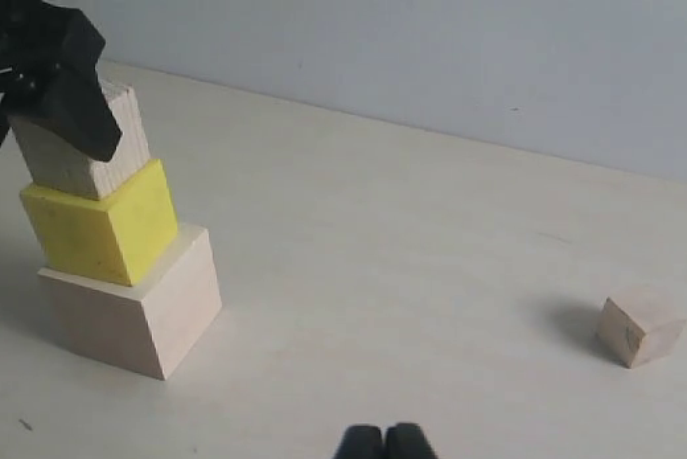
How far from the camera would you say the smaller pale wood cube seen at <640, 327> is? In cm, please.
45.7
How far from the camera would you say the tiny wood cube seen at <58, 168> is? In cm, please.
37.6
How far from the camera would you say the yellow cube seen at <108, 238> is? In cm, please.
39.2
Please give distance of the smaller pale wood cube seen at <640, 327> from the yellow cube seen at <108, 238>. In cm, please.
35.5
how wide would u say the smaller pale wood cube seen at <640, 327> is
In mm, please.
62
